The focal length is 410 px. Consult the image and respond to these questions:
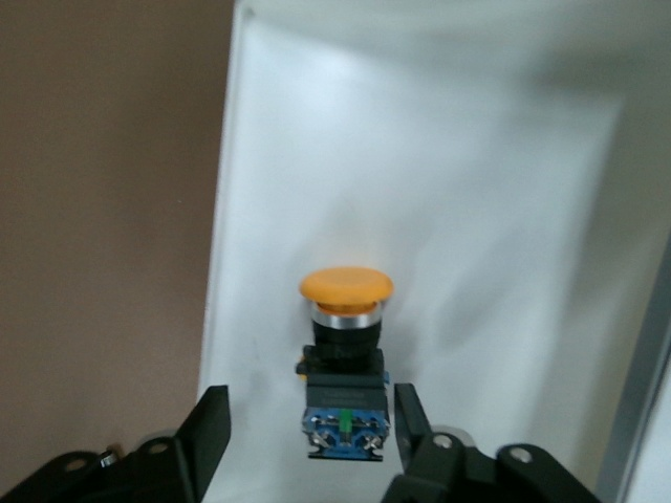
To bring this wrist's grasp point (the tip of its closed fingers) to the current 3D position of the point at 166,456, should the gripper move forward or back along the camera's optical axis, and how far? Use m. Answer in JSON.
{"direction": "back", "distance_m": 0.056}

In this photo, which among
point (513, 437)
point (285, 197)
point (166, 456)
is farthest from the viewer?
point (513, 437)

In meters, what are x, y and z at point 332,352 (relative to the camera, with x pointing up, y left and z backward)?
(-0.064, 0.003, -0.259)

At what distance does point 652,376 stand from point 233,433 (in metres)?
0.31

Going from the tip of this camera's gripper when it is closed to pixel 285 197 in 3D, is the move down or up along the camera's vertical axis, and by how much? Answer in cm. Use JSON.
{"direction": "up", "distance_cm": 10.1}

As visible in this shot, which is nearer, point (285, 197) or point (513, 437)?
point (285, 197)

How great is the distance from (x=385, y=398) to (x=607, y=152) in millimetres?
221

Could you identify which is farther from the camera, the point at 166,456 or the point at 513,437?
the point at 513,437

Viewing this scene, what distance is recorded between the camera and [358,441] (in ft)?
0.80

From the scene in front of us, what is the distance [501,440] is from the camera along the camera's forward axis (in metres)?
0.33

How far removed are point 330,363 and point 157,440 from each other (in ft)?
0.52

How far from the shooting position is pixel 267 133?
0.960ft

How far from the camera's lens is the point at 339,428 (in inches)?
9.35

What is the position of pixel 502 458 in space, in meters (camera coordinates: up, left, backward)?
(-0.053, -0.042, -0.103)

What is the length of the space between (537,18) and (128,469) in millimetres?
312

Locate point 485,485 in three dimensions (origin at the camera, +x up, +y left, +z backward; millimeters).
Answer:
(-58, -37, -101)

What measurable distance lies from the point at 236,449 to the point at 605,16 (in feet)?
1.32

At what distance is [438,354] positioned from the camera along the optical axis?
0.32m

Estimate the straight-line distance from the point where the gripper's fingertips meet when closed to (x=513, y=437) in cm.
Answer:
23.8

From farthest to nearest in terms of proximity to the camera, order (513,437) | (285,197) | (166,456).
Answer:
(513,437) > (285,197) > (166,456)

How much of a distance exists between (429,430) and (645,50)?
26.9 cm

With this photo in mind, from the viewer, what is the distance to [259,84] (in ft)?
0.94

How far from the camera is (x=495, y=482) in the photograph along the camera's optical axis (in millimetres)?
101

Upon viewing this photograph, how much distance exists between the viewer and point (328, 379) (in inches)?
9.84

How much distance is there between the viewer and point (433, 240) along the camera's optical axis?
299mm

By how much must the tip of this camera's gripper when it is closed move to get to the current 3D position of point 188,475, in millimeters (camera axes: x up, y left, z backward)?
(0, 29, 56)
